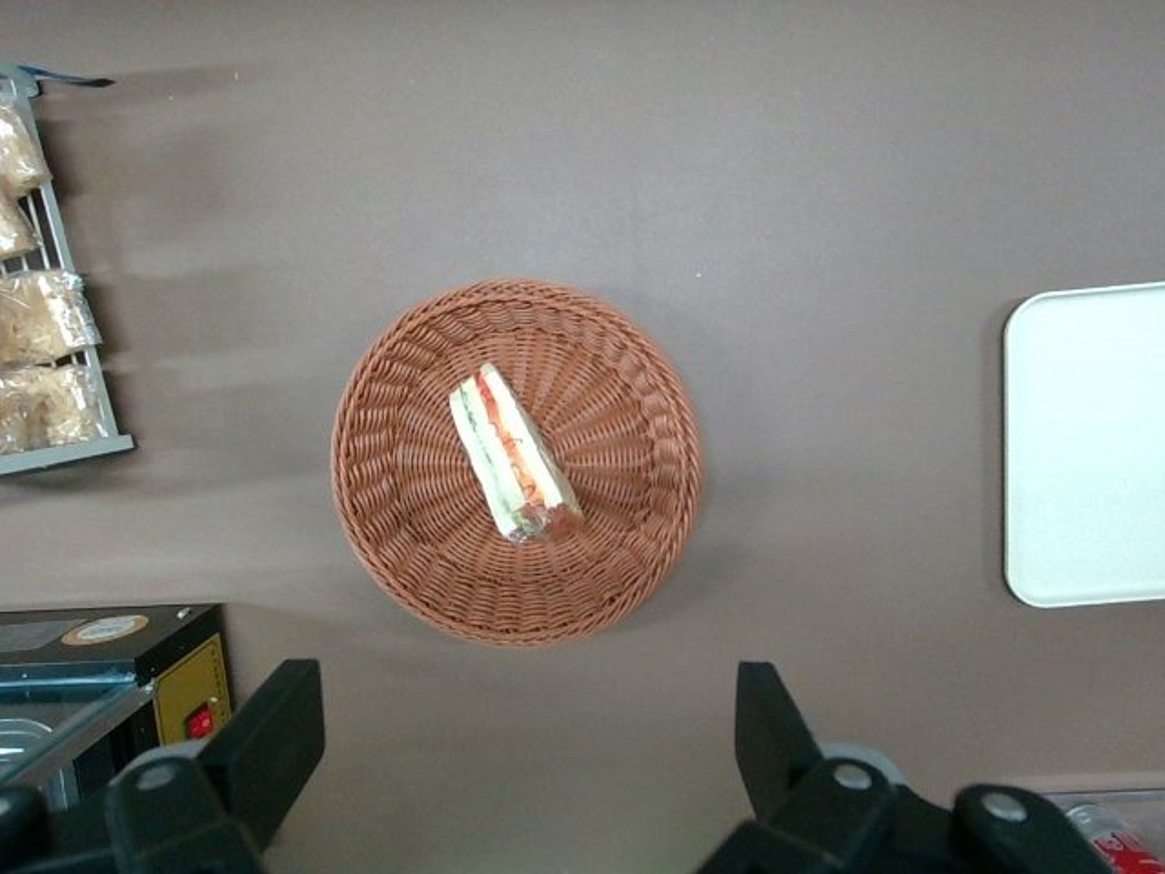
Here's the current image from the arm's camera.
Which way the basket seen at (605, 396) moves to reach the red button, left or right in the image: left.
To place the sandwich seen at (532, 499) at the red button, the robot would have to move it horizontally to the left in the image.
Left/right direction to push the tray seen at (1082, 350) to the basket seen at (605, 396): left.
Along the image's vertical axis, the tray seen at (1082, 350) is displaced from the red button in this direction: up.
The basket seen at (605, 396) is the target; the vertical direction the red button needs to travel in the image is up.
